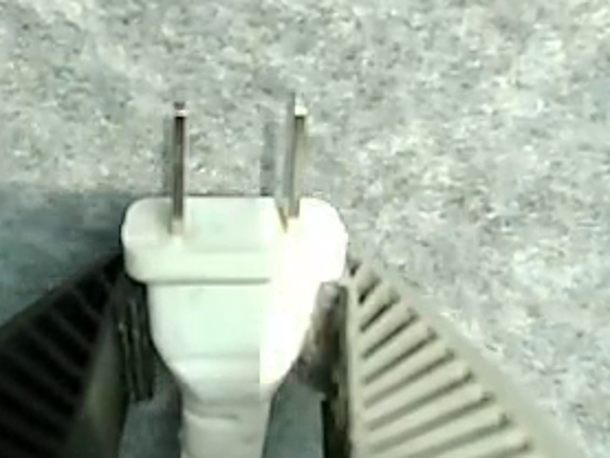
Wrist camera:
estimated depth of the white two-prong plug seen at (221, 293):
11.5 centimeters
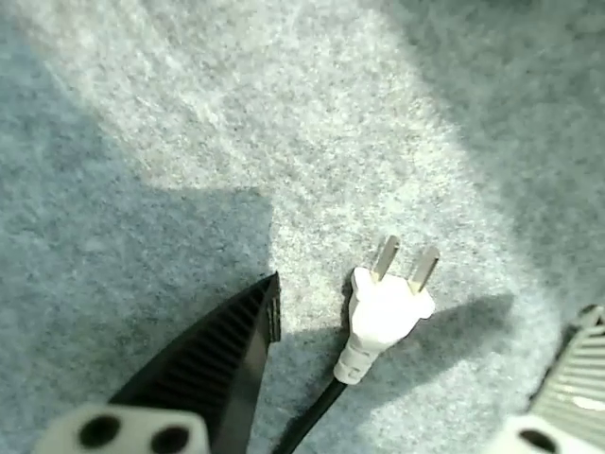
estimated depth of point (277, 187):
11.8 centimeters
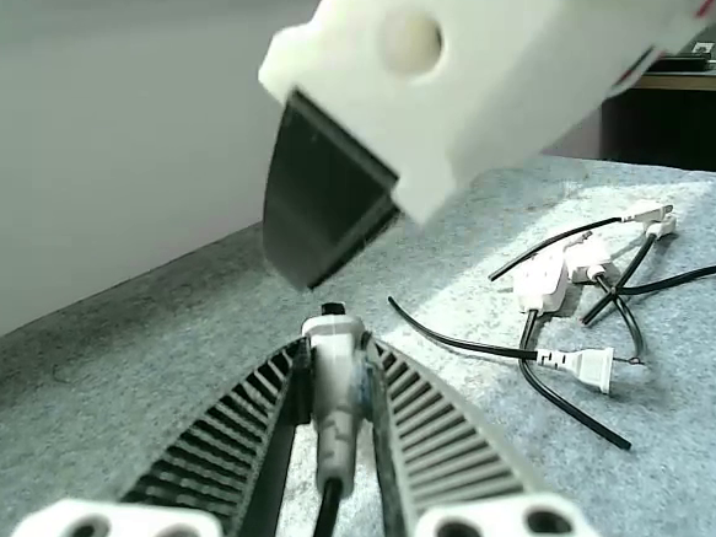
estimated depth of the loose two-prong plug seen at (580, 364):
30.4 centimeters
